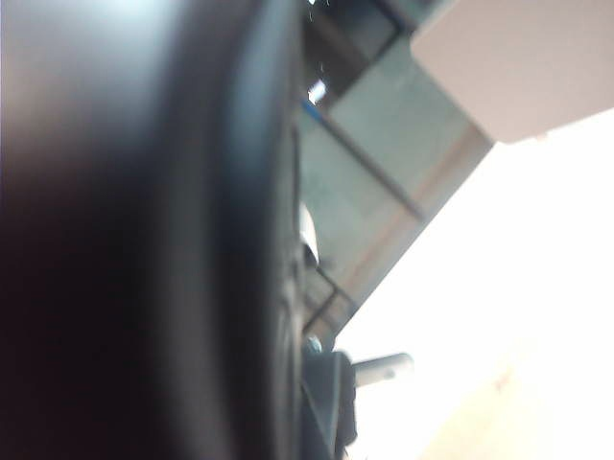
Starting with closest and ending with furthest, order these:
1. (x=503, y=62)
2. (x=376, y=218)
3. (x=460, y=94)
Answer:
(x=503, y=62) → (x=460, y=94) → (x=376, y=218)

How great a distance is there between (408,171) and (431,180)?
0.132m

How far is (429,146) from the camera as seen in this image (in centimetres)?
237.3

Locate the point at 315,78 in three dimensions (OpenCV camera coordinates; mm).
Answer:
(15, -824, 2391)

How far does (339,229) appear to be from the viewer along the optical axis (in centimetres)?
224.7

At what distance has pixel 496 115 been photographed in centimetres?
90.1

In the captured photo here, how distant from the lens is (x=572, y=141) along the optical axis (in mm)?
786

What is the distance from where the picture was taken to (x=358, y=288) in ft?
7.199

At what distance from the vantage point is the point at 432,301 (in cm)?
75.1

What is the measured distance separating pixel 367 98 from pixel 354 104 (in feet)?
0.284

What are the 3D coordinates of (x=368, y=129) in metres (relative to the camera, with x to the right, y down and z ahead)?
(0.305, -0.535, 2.359)

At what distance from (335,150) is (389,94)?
1.487ft

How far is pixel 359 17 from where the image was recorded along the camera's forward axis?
2.488 m

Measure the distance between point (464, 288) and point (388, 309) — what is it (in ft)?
0.654

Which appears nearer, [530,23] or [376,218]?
[530,23]

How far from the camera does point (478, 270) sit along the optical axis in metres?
0.710

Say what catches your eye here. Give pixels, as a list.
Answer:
- phone [145, 241]

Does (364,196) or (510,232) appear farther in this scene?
(364,196)
